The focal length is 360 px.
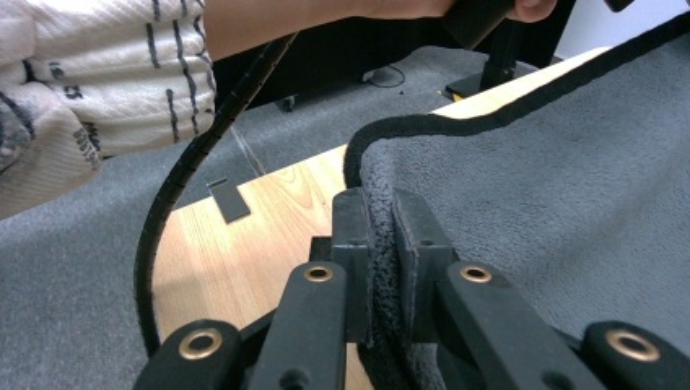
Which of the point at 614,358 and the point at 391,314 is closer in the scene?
the point at 614,358

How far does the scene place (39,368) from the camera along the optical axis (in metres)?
0.811

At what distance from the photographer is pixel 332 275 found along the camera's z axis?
0.070m

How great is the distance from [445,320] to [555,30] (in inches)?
62.10

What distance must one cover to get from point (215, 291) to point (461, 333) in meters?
0.212

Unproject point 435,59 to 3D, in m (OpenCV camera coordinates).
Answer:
(0.447, -0.665, 1.731)

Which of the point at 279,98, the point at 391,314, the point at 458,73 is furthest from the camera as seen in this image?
the point at 458,73

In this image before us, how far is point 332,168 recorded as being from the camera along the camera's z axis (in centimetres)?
32.3

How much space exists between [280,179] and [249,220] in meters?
0.051

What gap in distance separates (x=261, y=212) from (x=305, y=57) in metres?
1.181

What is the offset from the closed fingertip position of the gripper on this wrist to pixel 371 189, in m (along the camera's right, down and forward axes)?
(0.000, -0.008, 0.003)

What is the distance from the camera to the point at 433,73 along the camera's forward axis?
5.348 feet

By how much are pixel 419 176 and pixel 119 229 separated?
3.971 feet

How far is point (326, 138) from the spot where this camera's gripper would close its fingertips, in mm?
1244

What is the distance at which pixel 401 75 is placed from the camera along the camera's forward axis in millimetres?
1641

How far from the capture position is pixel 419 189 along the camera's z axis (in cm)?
13.8

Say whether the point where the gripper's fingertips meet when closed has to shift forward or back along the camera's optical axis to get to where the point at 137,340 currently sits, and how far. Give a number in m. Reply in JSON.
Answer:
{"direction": "forward", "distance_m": 0.732}

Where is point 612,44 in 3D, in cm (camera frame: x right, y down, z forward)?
(104.2, -58.3, 136.2)

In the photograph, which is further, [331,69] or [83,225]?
[331,69]

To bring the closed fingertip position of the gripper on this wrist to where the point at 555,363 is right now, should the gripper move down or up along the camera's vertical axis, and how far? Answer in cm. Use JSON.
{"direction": "down", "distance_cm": 1.6}

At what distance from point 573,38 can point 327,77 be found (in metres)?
1.051

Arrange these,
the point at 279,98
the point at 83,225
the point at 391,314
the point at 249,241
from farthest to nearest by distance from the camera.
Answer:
the point at 279,98 > the point at 83,225 > the point at 249,241 > the point at 391,314

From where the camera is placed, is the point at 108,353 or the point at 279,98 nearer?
the point at 108,353

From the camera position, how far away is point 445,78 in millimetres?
1593

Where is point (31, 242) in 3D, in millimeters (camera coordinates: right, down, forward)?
(-964, 149, 1082)

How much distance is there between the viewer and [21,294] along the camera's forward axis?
0.955 metres

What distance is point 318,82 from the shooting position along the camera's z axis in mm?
1433
